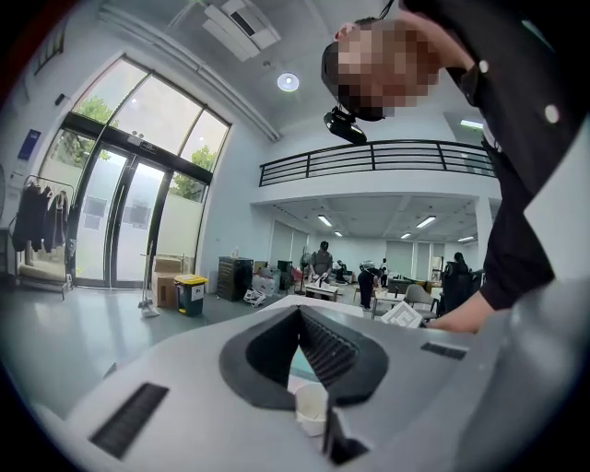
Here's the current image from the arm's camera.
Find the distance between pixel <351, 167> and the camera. about 2.67 meters
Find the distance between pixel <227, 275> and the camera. about 2.47 meters
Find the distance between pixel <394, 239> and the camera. about 5.55 meters
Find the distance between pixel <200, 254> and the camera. about 2.60 meters
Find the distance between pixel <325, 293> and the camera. about 2.39 meters
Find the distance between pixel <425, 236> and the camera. about 4.65 meters
